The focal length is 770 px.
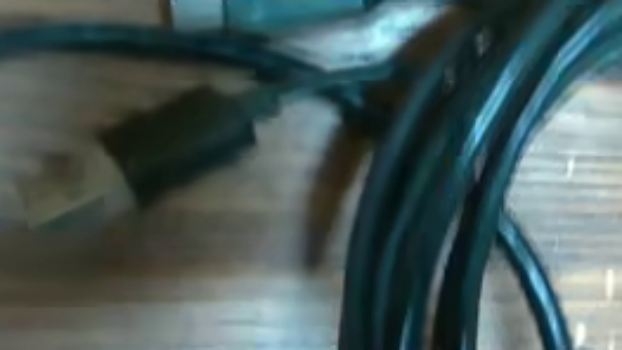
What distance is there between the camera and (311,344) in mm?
129

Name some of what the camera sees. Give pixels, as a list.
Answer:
- cables [405,235]

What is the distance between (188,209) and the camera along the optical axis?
0.12 meters

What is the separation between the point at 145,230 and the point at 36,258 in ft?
0.05

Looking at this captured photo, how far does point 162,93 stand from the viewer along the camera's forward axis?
12.1 cm

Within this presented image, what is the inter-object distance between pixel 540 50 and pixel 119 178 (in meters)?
0.06

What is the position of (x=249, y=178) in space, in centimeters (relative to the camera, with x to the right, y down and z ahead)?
(-0.9, 0.0, 12.4)

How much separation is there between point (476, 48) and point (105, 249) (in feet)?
0.21

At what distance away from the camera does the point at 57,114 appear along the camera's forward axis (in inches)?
4.72

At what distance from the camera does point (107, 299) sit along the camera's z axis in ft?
0.41

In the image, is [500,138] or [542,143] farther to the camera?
[542,143]

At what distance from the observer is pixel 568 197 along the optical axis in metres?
0.13

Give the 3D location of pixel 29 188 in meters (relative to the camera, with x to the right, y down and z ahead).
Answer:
(-0.041, 0.002, 0.121)

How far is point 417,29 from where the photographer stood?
0.12m

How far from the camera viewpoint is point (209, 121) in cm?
11.0

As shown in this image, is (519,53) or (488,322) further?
(488,322)

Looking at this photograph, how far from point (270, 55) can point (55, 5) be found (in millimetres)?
32
